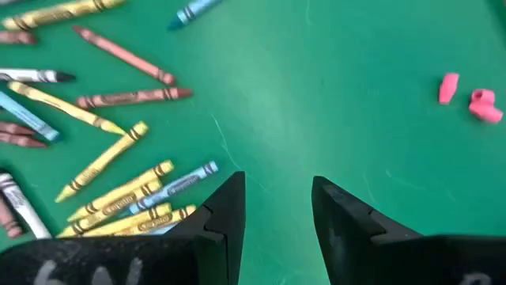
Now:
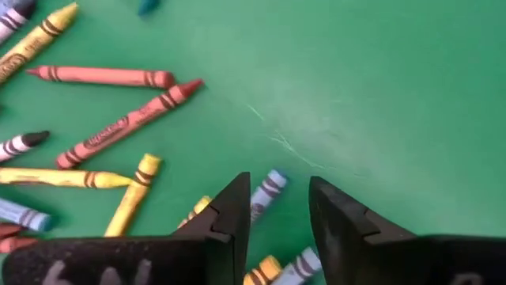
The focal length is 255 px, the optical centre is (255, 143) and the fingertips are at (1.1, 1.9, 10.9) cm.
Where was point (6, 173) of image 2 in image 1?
[35, 93]
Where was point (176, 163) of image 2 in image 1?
[158, 133]
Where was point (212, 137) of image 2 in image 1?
[186, 127]
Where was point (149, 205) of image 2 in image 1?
[133, 152]
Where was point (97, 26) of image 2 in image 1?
[134, 18]
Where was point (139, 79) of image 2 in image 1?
[153, 73]
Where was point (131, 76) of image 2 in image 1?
[149, 68]
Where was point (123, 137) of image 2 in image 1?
[130, 104]
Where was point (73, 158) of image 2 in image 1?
[91, 104]
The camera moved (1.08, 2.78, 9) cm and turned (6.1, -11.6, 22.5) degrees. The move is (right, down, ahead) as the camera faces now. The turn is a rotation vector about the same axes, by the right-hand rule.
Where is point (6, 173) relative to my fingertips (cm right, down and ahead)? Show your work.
Match in image 1: (35, 93)
Lens distortion: small
With the camera's turn undone = (35, 93) rotated by (-6.1, 11.6, -22.5) degrees = (114, 192)
Parallax in x = 114 - 6 = 108 px
Pixels from centre = 114 - 255 = -141 px
Depth = (focal length × move right - pixels from centre × move ahead) / parallax = (255 × 1.08 - (-141) × 9) / 108 = (275.4 - (-1269)) / 108 = 1544.4 / 108 = 14.3 cm
Right of the camera ≈ -14.2 cm
Down from the camera ≈ 1.7 cm
From the fingertips = (right, down, depth) - fingertips = (-14.2, 1.7, 14.3) - (1.1, 1.9, 10.9) = (-15.3, -0.2, 3.4) cm
Between the fingers? no
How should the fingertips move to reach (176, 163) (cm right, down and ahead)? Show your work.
Match in image 1: (158, 133)
Lens distortion: small
With the camera's turn undone = (158, 133) rotated by (-6.1, 11.6, -22.5) degrees = (220, 186)
Parallax in x = 220 - 176 = 44 px
Pixels from centre = 220 - 255 = -35 px
Depth = (focal length × move right - pixels from centre × move ahead) / parallax = (255 × 1.08 - (-35) × 9) / 44 = (275.4 - (-315)) / 44 = 590.4 / 44 = 13.4 cm
Right of the camera = (x - centre x) × depth / focal length = (176 - 255) × 13.4 / 255 = -4.2 cm
Down from the camera = (y - centre y) × depth / focal length = (163 - 143) × 13.4 / 255 = 1.1 cm
From the fingertips = (right, down, depth) - fingertips = (-4.2, 1.1, 13.4) - (1.1, 1.9, 10.9) = (-5.3, -0.8, 2.5) cm
Between the fingers? no
